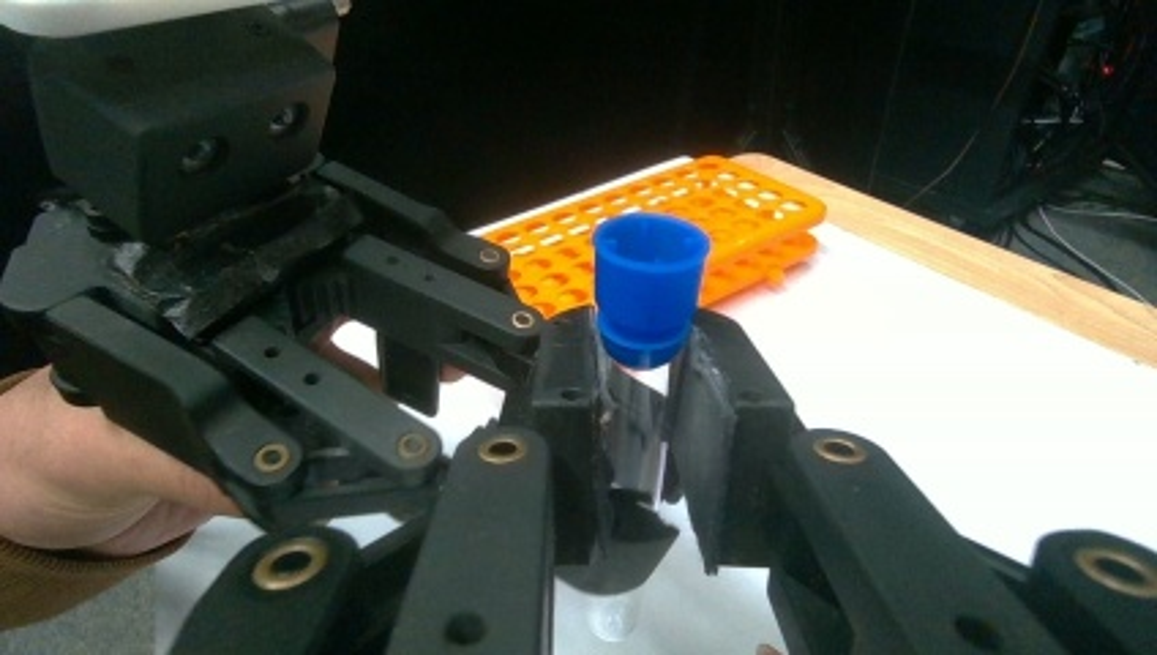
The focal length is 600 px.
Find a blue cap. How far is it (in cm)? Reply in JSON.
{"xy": [650, 287], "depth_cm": 6.6}
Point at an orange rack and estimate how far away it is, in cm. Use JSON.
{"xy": [738, 214], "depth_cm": 41.0}
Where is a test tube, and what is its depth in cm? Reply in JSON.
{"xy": [634, 421], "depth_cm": 8.3}
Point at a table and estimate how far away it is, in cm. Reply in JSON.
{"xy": [983, 369], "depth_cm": 33.8}
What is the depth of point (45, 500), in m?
0.14
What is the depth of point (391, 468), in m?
0.10
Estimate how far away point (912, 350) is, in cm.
35.5
